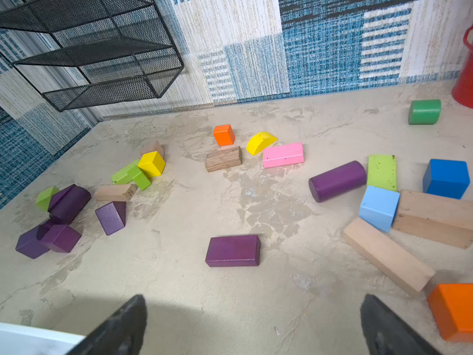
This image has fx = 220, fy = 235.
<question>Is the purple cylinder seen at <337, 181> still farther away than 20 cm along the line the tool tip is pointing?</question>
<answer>no</answer>
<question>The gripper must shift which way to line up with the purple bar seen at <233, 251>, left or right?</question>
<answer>left</answer>
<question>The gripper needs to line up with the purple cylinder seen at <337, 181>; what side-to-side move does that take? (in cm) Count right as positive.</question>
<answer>9.4</answer>
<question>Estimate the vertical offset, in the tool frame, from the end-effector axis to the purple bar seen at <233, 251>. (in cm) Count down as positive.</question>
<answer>8.0</answer>
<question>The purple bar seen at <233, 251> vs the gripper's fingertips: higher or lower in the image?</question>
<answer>higher</answer>
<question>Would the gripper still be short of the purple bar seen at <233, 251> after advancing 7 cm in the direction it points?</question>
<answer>yes</answer>
